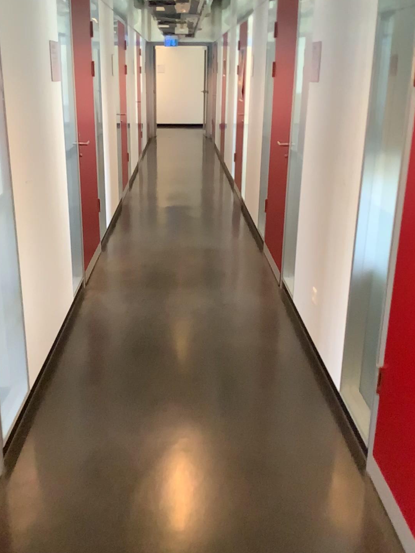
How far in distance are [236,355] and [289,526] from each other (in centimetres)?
139

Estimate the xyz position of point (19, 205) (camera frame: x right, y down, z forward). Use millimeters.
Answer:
(-850, -322, 2745)

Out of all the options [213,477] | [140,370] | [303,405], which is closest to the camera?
[213,477]

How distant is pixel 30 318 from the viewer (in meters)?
3.02

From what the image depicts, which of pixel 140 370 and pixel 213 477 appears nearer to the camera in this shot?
pixel 213 477

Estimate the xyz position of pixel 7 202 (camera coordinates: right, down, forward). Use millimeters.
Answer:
(-845, -314, 2570)

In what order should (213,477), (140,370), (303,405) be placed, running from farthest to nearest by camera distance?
(140,370) → (303,405) → (213,477)

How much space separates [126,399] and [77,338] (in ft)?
2.77

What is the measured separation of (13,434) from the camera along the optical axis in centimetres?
263

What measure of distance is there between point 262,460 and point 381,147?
1395 millimetres

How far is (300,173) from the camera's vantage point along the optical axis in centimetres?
391

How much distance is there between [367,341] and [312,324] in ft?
2.65

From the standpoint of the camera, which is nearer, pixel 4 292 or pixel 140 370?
pixel 4 292

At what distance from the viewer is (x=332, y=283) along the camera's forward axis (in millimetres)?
3225

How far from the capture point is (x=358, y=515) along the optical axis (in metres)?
2.28

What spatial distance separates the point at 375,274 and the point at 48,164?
1.82 metres

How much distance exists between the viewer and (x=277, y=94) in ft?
15.6

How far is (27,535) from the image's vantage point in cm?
214

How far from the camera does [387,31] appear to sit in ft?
8.11

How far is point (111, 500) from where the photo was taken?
2322mm

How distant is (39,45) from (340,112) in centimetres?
157

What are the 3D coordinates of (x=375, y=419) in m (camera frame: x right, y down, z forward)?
(0.61, 0.52, 2.27)
